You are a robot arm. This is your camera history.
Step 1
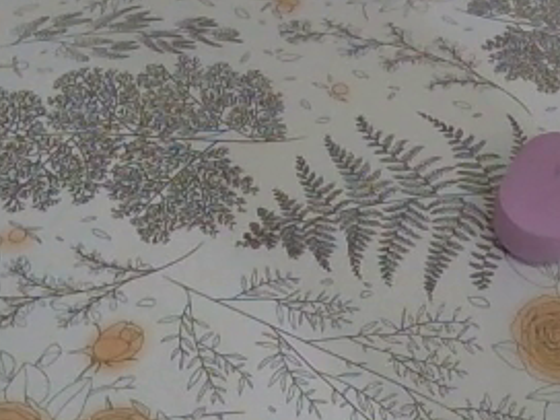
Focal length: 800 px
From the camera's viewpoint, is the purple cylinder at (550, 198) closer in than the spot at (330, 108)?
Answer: Yes.
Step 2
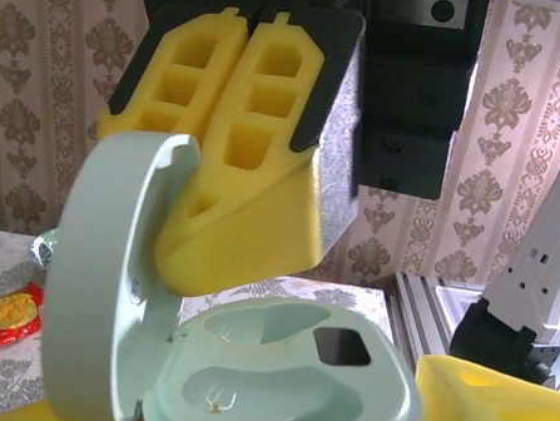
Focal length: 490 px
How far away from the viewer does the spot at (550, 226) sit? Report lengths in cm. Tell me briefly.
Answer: Roughly 40.4 cm.
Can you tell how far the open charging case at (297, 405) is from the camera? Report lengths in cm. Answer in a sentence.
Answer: The depth is 6.7 cm.
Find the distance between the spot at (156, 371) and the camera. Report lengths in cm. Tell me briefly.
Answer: Estimated at 7.3 cm.
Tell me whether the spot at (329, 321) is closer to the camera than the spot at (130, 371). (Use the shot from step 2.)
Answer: No.
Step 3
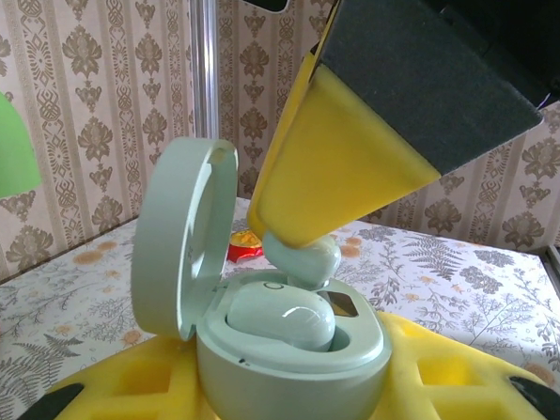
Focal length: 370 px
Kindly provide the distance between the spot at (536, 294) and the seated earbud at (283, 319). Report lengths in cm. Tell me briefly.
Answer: ~58.3 cm
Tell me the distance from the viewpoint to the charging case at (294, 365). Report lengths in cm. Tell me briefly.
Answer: Roughly 5.8 cm from the viewpoint.
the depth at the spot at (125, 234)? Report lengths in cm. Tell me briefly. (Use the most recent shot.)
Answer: 64.2 cm.
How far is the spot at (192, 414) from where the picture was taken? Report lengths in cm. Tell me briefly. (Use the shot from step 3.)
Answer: Roughly 5.7 cm.
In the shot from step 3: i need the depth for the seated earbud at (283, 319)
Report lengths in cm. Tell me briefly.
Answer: About 6.6 cm from the camera.
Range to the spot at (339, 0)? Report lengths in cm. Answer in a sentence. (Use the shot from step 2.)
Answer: That's 11.4 cm.
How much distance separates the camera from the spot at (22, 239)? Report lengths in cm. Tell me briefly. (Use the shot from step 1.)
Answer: Roughly 34.7 cm.
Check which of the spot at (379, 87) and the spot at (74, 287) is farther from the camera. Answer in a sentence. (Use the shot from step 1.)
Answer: It would be the spot at (379, 87).
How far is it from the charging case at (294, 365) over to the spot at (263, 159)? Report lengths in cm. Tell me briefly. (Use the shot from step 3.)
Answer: Looks like 79.4 cm.
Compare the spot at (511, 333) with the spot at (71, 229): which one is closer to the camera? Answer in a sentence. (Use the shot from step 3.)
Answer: I'd say the spot at (511, 333).
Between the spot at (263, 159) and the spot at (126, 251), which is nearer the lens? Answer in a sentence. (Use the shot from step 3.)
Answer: The spot at (126, 251) is closer to the camera.
